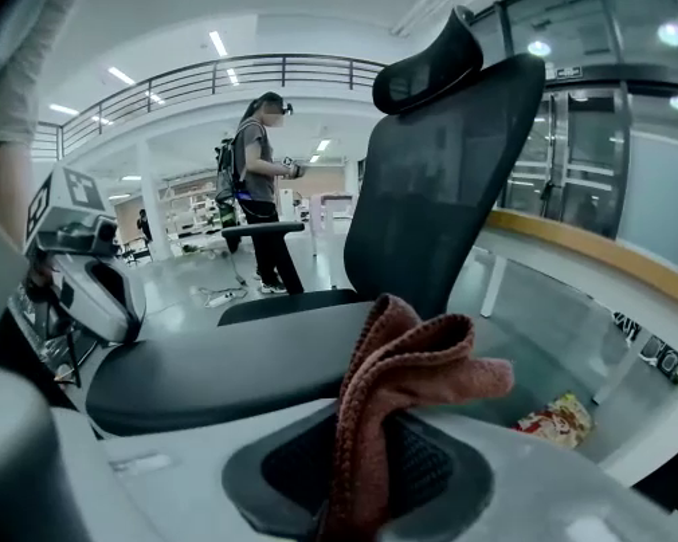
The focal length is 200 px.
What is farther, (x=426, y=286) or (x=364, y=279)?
(x=364, y=279)

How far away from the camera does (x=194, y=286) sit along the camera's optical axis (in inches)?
81.44

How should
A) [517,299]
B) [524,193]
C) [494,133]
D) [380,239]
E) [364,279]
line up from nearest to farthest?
1. [494,133]
2. [380,239]
3. [364,279]
4. [517,299]
5. [524,193]

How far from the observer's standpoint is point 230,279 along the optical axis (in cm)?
214.5

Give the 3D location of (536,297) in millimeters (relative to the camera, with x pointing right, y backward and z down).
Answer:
(1825, -1372, 181)

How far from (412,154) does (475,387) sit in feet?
1.458

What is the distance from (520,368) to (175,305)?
2672 millimetres

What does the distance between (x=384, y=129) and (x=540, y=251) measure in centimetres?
51.2

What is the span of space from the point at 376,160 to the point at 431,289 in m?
0.418

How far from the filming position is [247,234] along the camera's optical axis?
0.588 metres

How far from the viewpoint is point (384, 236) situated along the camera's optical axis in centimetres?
45.2

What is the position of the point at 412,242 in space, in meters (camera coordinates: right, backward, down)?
(0.134, -0.357, -0.055)

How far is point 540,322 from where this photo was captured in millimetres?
1035

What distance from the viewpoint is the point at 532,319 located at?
1.076 metres

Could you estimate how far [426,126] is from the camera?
35.1 cm

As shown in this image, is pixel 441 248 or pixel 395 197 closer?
pixel 441 248

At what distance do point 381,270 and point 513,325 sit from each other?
4.236ft

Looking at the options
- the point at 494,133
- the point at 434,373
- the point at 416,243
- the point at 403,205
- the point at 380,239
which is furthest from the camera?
the point at 380,239

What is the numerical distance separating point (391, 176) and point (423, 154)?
4.31 inches

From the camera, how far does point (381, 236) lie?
1.515 ft

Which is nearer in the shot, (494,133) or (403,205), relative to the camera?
(494,133)

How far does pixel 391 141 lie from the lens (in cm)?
47.4

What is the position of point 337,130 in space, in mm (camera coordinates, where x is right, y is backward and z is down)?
(-98, -4449, -3325)
